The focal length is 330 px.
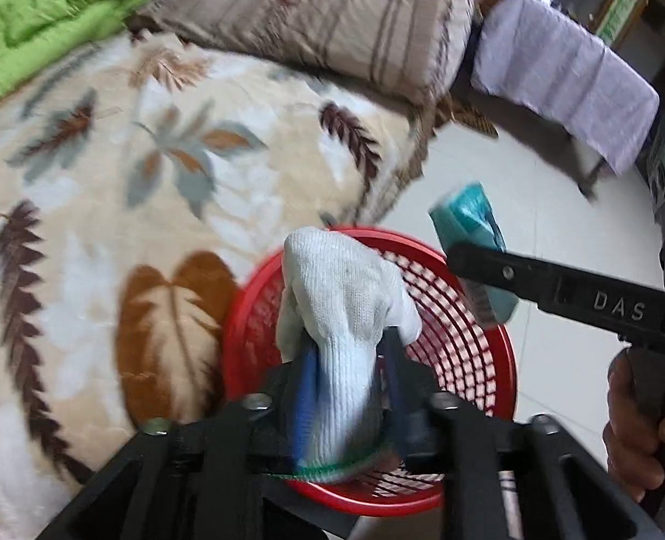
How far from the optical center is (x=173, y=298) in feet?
0.68

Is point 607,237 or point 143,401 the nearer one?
point 143,401

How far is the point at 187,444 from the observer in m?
0.07

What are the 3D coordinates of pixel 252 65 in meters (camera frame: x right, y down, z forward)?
(-0.120, -0.289, 0.404)

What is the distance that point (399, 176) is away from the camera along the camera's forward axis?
512 mm

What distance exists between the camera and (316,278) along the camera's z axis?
0.12 m

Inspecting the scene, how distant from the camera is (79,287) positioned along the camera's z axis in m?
0.18

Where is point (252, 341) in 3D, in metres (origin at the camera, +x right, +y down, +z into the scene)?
(-0.050, 0.045, 0.203)

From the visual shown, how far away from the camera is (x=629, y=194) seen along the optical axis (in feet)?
5.76

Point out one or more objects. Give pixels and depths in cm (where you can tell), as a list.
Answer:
- teal packet [468,220]: 15.6 cm
- white knit glove [347,301]: 11.1 cm
- red mesh basket [483,345]

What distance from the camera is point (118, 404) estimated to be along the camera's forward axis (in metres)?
0.16

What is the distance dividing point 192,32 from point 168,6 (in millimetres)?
109

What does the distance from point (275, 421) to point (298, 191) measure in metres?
0.24

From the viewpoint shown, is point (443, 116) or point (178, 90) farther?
point (443, 116)

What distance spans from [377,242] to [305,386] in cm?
18.8

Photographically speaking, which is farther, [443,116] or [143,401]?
[443,116]

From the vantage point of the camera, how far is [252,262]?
244mm

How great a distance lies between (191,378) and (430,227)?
34.38 inches
